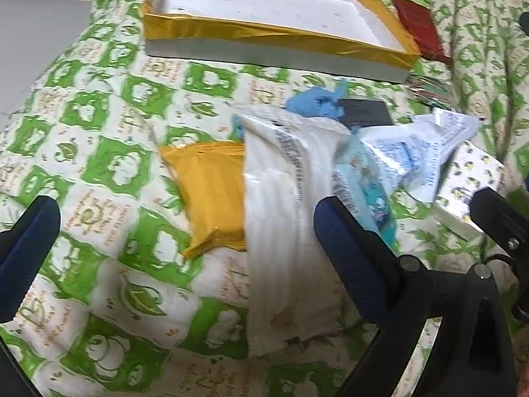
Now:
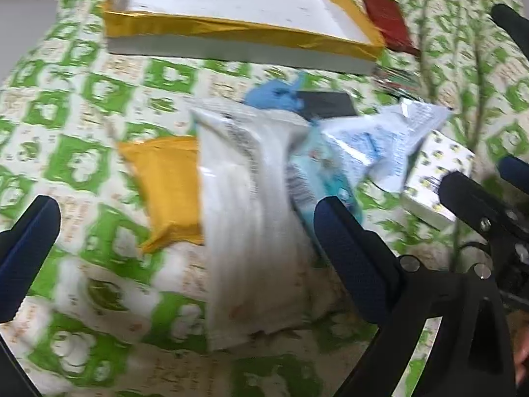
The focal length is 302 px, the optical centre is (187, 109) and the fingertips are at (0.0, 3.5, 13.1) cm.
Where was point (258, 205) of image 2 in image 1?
[303, 213]
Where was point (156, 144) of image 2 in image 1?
[199, 149]
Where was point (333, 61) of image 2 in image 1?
[369, 68]
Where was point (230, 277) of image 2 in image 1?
[272, 283]
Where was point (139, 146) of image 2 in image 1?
[180, 150]
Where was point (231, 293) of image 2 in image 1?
[273, 299]
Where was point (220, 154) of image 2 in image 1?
[266, 160]
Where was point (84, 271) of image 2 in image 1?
[123, 275]
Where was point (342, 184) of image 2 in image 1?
[379, 193]
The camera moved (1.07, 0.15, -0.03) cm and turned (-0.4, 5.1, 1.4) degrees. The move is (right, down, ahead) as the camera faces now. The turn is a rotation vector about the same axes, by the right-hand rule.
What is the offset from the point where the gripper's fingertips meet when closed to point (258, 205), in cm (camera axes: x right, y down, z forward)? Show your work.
Match in image 1: (303, 213)
Lens distortion: too large to triangulate
Estimated depth ≈ 12.7 cm
Right of the camera ≈ 3.2 cm
Down from the camera ≈ 4.3 cm
From the fingertips = (right, down, depth) - fingertips = (3.2, 4.3, 12.7) - (0.0, 3.5, 13.1) = (3.2, 0.8, -0.4) cm
Would closing now pinch that exact spot? maybe
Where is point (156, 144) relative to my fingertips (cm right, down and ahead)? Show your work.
Match in image 1: (199, 149)
Lens distortion: small
Corrected for the turn = (199, 149) rotated by (0.4, -5.1, -1.4) degrees = (173, 147)
Parallax in x = 173 - 156 = 17 px
Pixels from centre = 173 - 187 = -14 px
Depth = (focal length × move right - pixels from centre × move ahead) / parallax = (302 × 1.07 - (-14) × (-0.03)) / 17 = (323.14 - 0.42) / 17 = 322.72 / 17 = 19.0 cm
Right of the camera = (x - centre x) × depth / focal length = (156 - 187) × 19.0 / 302 = -2.0 cm
Down from the camera = (y - centre y) × depth / focal length = (144 - 109) × 19.0 / 302 = 2.2 cm
From the fingertips = (right, down, depth) - fingertips = (-2.0, 2.2, 19.0) - (0.0, 3.5, 13.1) = (-2.0, -1.3, 5.9) cm
Would closing now pinch that exact spot? no
